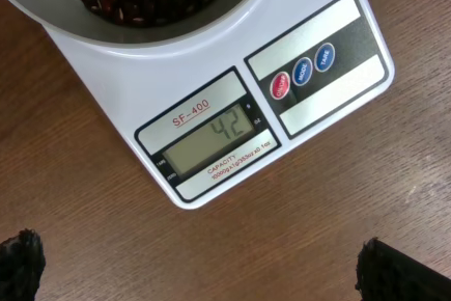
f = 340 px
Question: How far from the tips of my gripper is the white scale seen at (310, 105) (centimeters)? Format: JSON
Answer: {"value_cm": 12.8}

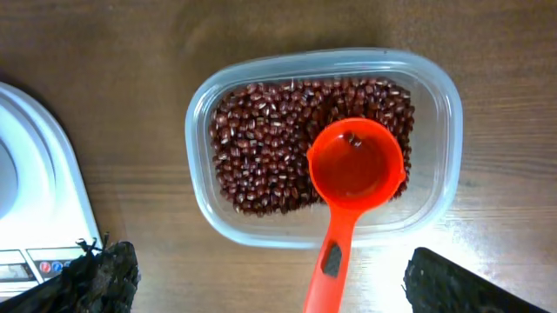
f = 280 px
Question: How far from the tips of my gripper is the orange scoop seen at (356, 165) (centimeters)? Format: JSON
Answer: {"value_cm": 11.6}

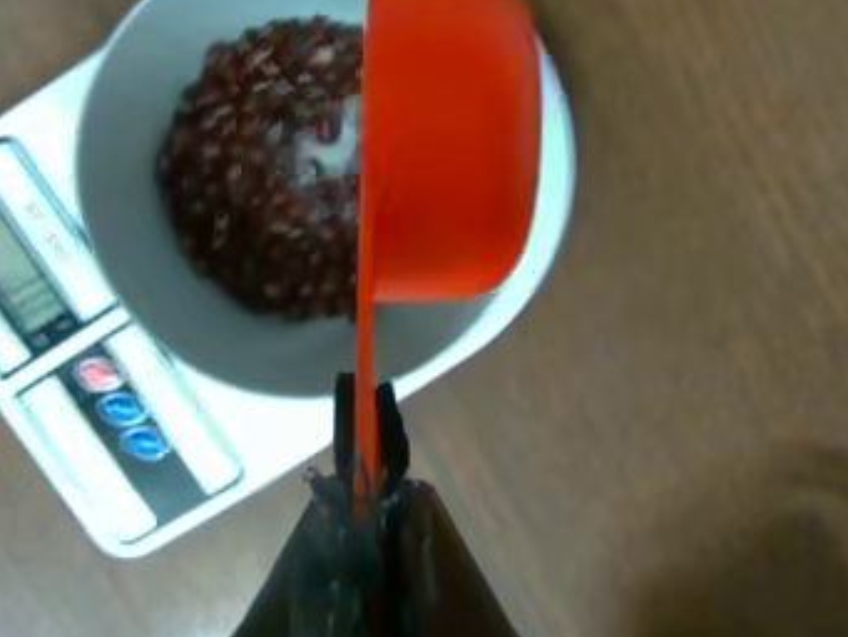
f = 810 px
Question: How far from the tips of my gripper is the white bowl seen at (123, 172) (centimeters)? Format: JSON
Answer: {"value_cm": 16.0}

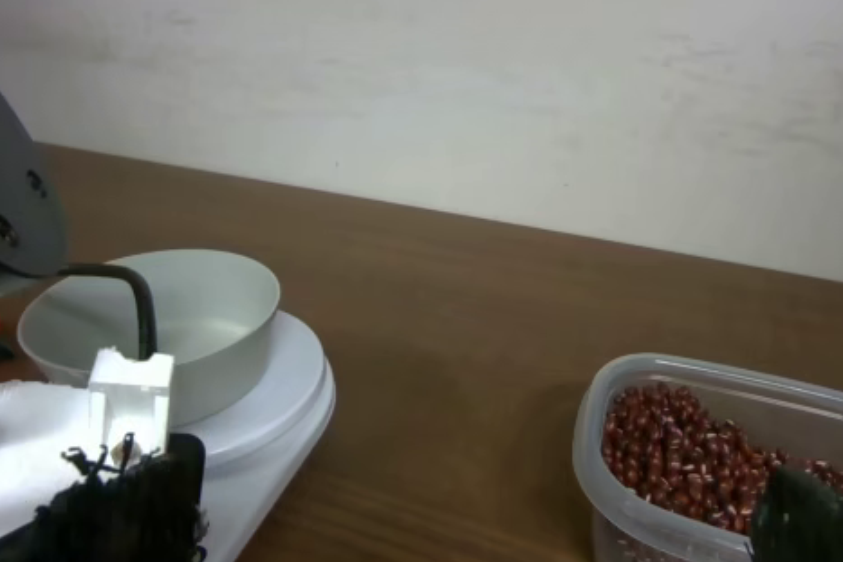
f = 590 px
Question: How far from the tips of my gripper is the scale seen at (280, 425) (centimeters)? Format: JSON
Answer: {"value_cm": 23.6}

